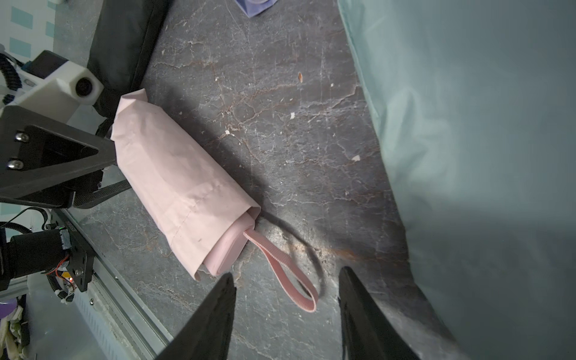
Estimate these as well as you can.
Q1. How deep is the pink handle relative to the fingertips, in the gripper's pointing direction? No need to be exact.
A1. ~3 centimetres.

